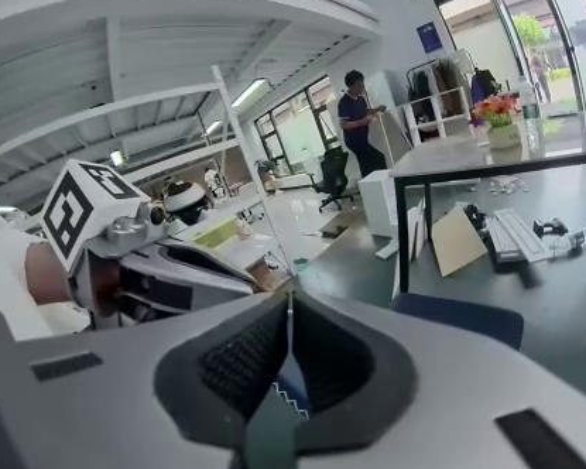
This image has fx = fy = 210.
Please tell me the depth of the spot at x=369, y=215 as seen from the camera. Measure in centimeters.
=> 182.6 cm.
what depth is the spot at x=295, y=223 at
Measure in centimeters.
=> 379.2 cm.
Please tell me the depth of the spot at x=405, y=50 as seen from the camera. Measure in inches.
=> 99.7 in.
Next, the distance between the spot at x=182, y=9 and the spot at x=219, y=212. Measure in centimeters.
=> 171.2 cm.
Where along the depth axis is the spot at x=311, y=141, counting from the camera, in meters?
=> 5.189 m.
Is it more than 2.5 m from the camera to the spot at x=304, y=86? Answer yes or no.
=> Yes.
